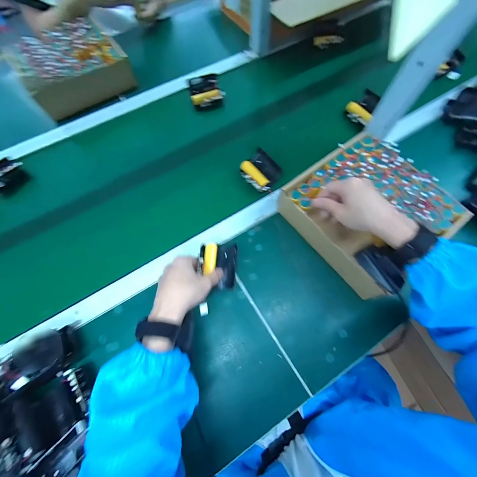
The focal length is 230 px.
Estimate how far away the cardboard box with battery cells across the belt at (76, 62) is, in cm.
58.1
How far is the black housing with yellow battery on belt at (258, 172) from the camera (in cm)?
48.9
